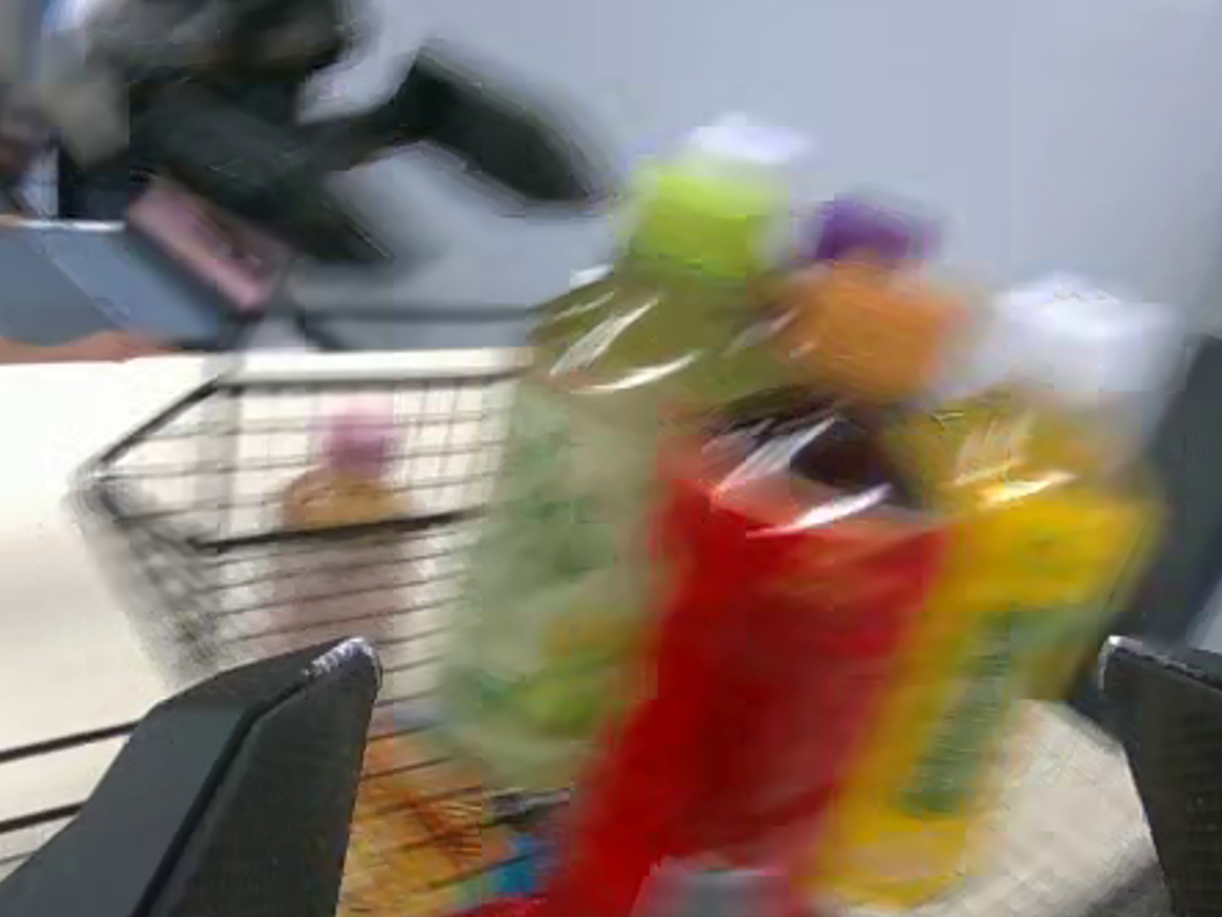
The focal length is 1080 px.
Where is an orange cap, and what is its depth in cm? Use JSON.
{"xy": [868, 334], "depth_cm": 18.3}
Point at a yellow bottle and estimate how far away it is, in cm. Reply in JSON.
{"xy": [1047, 497], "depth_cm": 22.2}
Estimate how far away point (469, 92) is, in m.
0.280
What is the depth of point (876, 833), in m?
0.255
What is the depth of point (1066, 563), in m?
0.223
